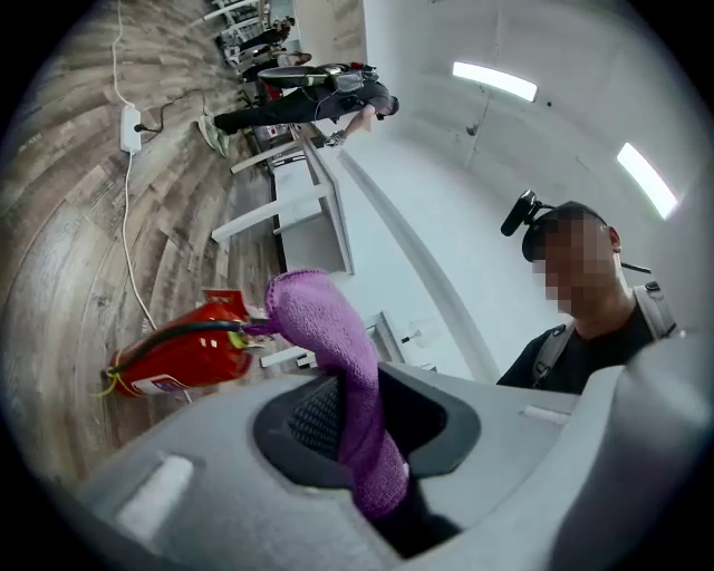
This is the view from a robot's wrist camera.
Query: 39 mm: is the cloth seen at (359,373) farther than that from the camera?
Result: yes
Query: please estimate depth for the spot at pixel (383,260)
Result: approximately 1690 mm
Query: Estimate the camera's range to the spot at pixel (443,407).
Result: approximately 55 mm
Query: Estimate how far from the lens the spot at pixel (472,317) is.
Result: approximately 1230 mm
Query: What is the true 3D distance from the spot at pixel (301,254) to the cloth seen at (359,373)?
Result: approximately 1848 mm
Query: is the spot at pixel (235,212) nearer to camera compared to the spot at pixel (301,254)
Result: yes
